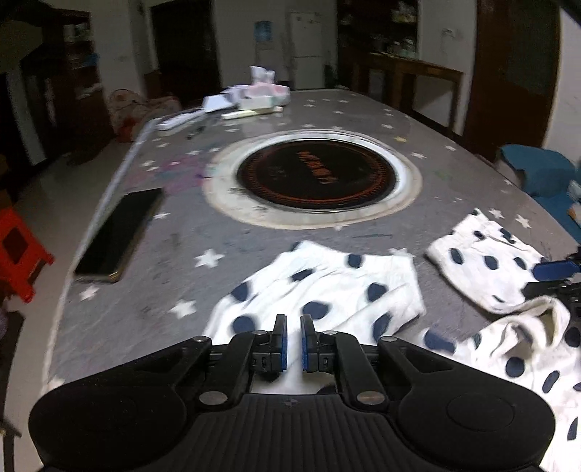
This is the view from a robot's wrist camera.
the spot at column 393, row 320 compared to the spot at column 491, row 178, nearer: The spot at column 393, row 320.
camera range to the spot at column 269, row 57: 359.5 centimeters.
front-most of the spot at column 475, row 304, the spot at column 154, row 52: The spot at column 475, row 304.
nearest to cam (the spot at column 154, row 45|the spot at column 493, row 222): The spot at column 493, row 222.
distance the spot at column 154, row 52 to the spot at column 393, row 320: 499.0 centimeters.
